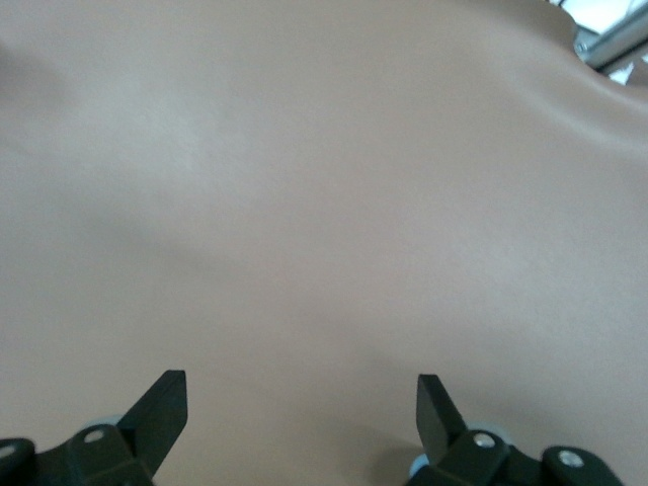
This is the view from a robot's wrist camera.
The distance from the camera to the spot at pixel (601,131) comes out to 48.7 centimetres.
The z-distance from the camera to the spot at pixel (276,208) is 50.7 centimetres.
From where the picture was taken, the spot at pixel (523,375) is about 50.8 centimetres away.
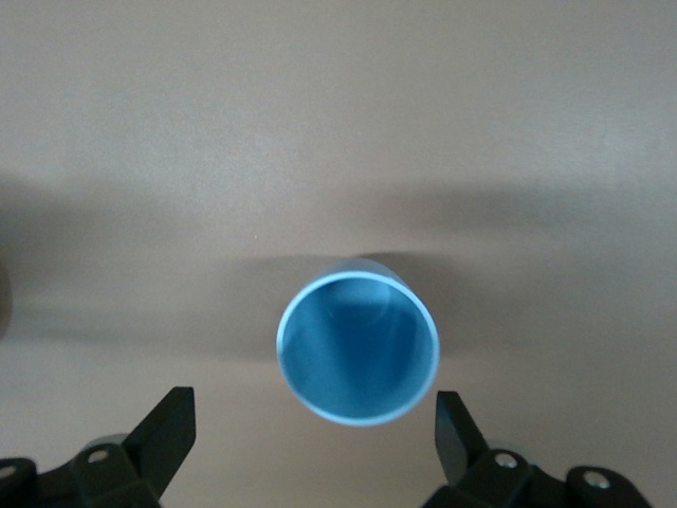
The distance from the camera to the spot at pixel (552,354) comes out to 30.2 centimetres.
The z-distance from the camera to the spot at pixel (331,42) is 26.8 centimetres.
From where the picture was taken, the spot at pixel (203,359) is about 31.1 centimetres away.
